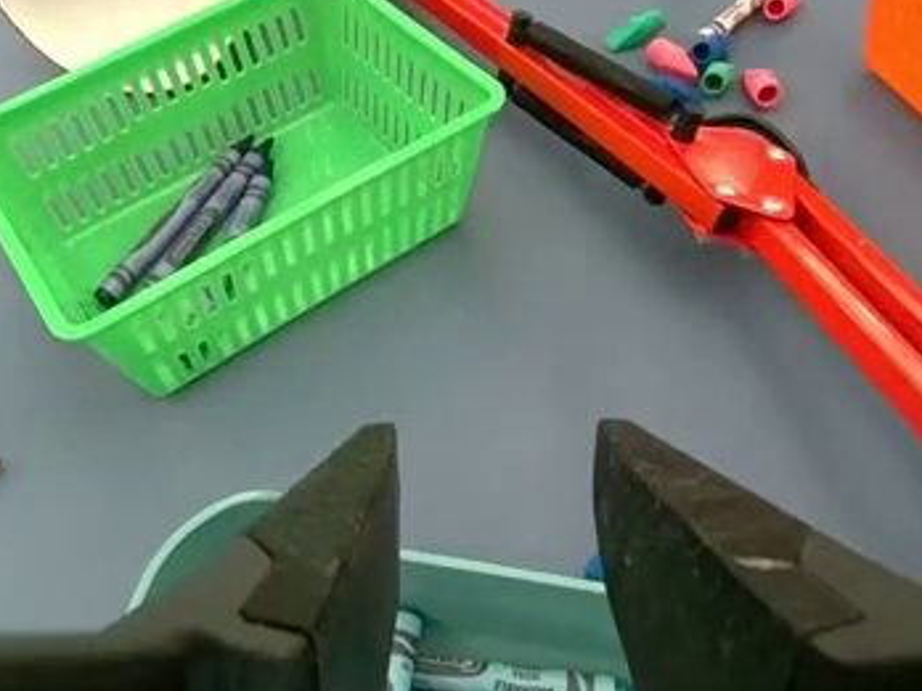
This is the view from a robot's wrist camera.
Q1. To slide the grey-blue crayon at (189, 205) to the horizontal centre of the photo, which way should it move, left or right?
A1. right

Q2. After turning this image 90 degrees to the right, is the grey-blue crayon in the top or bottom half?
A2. top

